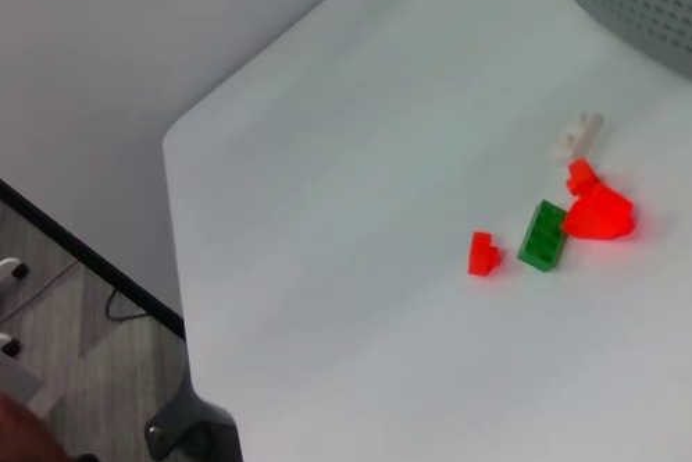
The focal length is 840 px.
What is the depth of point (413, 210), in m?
0.495
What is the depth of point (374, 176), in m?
0.547
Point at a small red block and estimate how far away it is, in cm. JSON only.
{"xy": [581, 181], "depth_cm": 41.0}
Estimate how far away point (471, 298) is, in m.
0.417
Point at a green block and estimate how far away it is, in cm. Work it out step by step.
Location: (545, 240)
Endpoints: (528, 229), (563, 243)
Span in pixels = sqrt((563 - 528)^2 + (243 - 229)^2) = 38 px
Actual span: about 1.8 cm
Distance from the camera = focal length * actual span / span in pixels = 840 * 1.8 / 38 = 39.8 cm
